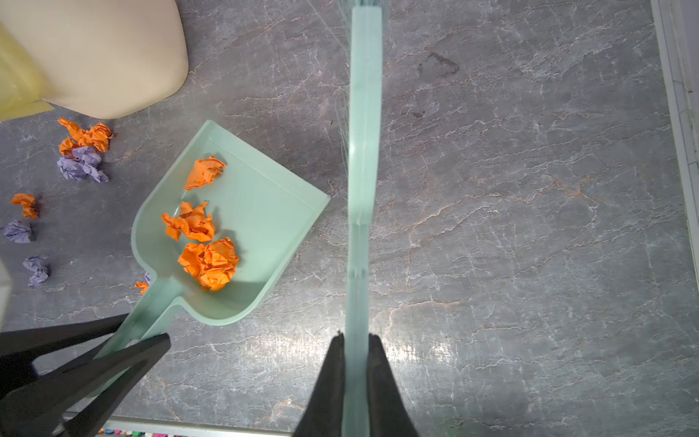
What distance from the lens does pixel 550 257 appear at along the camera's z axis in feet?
0.88

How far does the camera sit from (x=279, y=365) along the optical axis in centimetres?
30.2

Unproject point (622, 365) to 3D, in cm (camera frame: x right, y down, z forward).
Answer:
(27.2, 14.7, 24.8)

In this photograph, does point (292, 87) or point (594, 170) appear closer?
point (594, 170)

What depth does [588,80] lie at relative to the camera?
10.91 inches

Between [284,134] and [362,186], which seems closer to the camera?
[362,186]

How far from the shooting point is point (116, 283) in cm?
35.1

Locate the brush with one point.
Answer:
(364, 113)

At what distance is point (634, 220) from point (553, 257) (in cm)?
8.8

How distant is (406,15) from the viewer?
1.045 ft

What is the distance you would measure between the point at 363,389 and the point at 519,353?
27.9cm

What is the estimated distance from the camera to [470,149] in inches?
11.42

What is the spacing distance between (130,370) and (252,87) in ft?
1.05

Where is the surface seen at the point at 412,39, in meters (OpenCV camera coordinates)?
(0.075, -0.206, 0.314)

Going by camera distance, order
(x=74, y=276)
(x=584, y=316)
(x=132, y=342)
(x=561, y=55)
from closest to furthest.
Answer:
1. (x=132, y=342)
2. (x=584, y=316)
3. (x=561, y=55)
4. (x=74, y=276)

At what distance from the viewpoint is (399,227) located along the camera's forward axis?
0.29 meters

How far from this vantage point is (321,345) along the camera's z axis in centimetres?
29.6

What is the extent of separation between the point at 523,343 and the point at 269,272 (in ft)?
0.90
